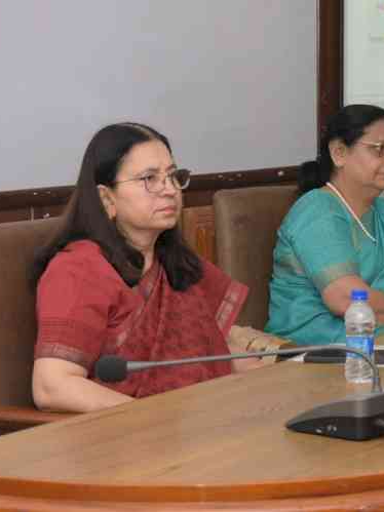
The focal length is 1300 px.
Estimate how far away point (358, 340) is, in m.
2.471
